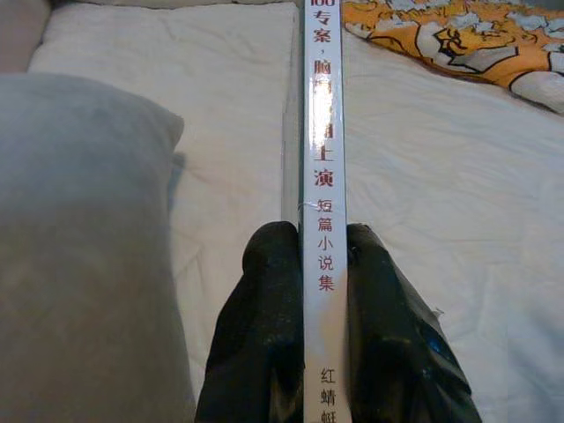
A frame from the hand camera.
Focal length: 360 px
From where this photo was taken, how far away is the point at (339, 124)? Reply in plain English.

Looking through the camera, the point at (339, 124) is about 87 mm away.

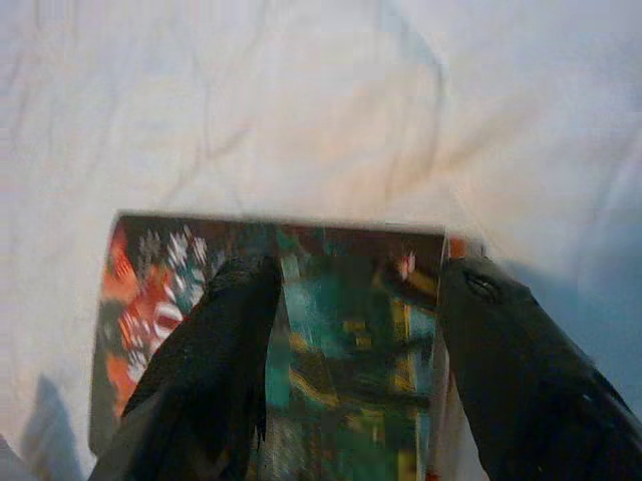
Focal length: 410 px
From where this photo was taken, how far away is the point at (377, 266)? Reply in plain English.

Looking through the camera, the point at (377, 266) is about 137 mm away.

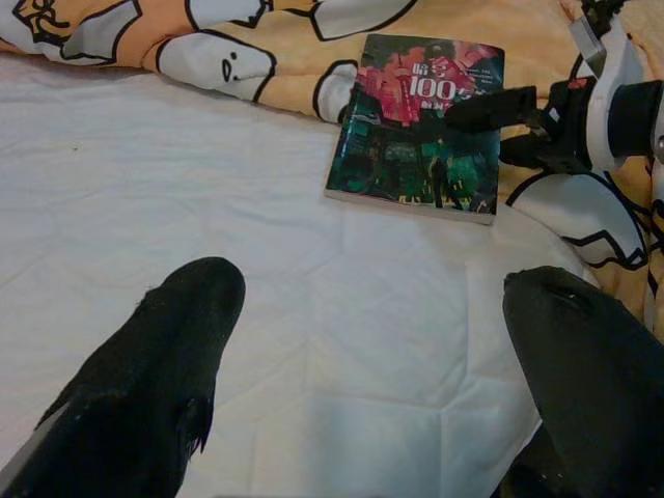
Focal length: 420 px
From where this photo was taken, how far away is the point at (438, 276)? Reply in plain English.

Looking through the camera, the point at (438, 276) is about 322 mm away.

